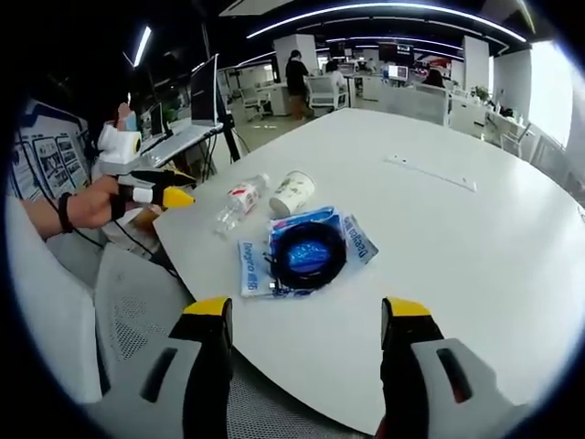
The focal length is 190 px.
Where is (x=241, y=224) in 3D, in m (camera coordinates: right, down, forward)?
(-0.125, 0.023, 0.391)

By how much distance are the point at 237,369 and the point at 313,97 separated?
317.0cm

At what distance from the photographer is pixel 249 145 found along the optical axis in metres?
2.79

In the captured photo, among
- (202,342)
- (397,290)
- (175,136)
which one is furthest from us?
(175,136)

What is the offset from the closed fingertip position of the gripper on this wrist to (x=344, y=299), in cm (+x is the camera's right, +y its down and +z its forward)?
(4.8, 6.4, 11.7)

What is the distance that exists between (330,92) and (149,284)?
3.07 m

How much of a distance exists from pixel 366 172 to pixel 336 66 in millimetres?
3014

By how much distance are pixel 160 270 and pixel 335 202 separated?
0.38m

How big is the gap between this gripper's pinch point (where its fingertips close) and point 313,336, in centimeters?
13.2

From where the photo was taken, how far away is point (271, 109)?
3.95m

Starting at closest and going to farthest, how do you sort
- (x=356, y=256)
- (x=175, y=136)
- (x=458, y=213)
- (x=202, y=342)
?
1. (x=202, y=342)
2. (x=356, y=256)
3. (x=458, y=213)
4. (x=175, y=136)

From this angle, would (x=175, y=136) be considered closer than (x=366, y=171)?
No

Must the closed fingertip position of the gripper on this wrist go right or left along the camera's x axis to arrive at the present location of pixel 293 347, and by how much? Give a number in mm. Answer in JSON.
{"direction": "left", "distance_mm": 21}

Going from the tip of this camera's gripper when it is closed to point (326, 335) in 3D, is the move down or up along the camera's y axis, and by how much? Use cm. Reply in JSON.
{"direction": "down", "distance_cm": 10.0}

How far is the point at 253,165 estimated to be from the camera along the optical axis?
58.6 centimetres

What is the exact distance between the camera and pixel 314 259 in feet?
0.94

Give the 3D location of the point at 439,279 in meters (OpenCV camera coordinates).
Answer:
(0.215, 0.102, 0.231)

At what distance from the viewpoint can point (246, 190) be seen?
0.39 m

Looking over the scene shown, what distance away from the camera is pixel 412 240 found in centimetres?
29.8

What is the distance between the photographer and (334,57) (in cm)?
271.4

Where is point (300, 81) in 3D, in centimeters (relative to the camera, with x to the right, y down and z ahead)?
(-2.1, -240.9, 293.2)

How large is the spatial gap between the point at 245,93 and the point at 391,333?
4928 mm

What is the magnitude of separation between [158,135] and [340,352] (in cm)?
157.8

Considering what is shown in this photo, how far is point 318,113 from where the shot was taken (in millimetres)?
3193

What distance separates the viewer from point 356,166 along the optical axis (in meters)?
0.50

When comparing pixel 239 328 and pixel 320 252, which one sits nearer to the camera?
pixel 239 328
